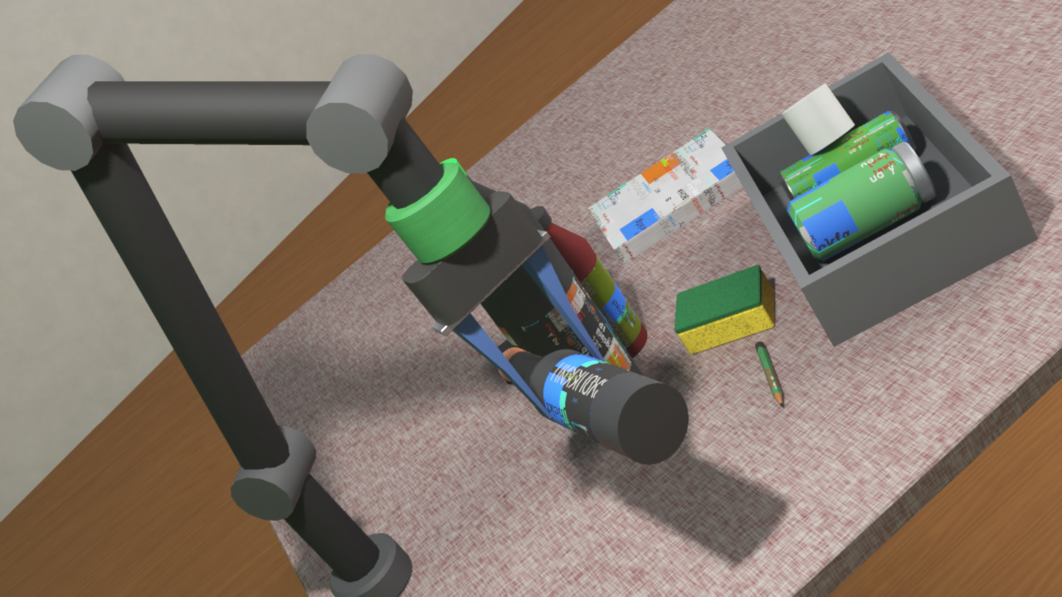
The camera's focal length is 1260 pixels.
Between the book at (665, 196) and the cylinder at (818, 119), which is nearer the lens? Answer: the cylinder
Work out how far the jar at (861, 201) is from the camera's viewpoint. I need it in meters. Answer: about 1.19m
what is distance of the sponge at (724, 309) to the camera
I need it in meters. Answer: about 1.21m
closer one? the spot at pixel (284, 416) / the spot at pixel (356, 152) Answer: the spot at pixel (356, 152)
